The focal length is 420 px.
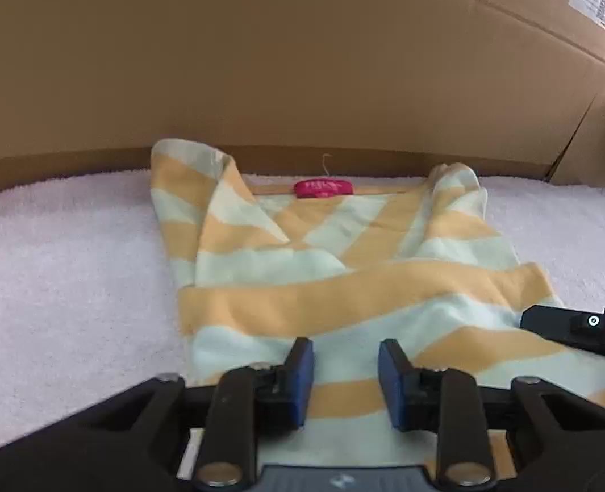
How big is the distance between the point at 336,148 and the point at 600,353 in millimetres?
223

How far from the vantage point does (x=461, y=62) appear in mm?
277

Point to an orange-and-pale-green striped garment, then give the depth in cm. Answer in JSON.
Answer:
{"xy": [333, 278], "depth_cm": 18.8}

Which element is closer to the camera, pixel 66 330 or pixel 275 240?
pixel 66 330

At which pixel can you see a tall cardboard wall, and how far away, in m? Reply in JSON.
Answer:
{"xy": [275, 29], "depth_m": 0.226}

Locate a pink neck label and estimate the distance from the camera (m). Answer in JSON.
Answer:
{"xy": [322, 187], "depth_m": 0.272}

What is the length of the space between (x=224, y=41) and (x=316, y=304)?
158 millimetres

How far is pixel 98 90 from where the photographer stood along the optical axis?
219 mm

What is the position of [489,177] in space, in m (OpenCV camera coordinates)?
(0.182, -0.068, 0.383)

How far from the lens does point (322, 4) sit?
22.2 cm

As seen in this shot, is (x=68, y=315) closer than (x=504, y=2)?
Yes

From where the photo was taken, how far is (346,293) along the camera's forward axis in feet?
0.592

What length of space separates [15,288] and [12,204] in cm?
7.7

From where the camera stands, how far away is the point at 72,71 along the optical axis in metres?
0.204

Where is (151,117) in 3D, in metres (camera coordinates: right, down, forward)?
(-0.095, -0.079, 0.244)

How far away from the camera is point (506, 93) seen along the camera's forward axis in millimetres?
311

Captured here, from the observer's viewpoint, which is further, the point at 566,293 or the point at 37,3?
the point at 566,293

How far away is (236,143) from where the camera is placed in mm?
278

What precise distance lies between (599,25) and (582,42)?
0.101ft

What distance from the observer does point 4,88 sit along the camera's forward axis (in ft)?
0.626
